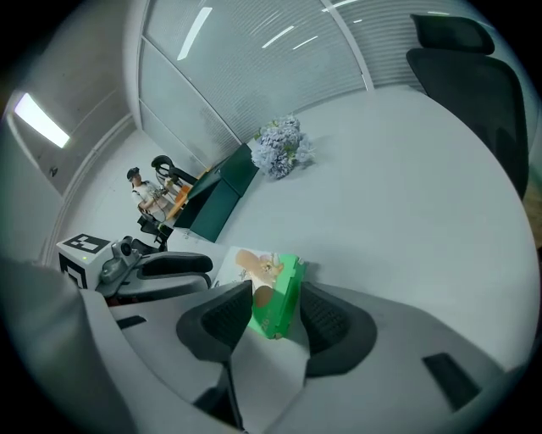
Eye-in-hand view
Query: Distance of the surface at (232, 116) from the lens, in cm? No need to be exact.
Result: Approximately 93 cm.
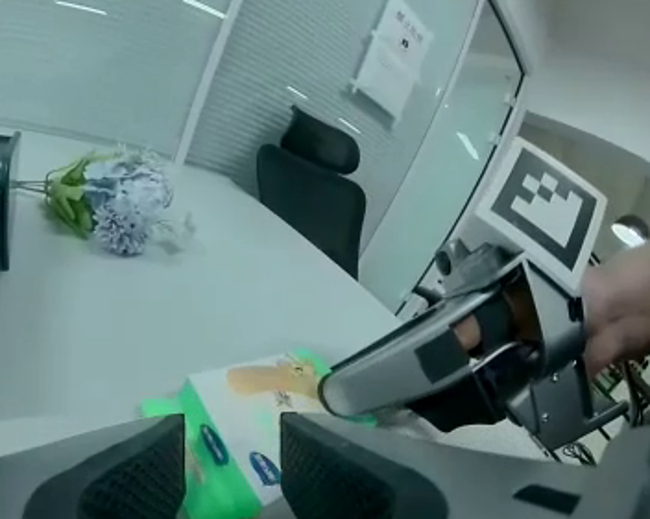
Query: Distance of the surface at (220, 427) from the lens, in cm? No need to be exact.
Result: Approximately 11 cm.
